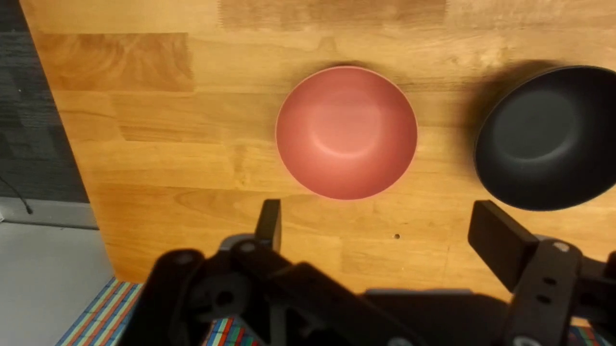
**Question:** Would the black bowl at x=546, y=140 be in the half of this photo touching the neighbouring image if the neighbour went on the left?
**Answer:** no

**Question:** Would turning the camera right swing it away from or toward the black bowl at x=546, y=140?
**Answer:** toward

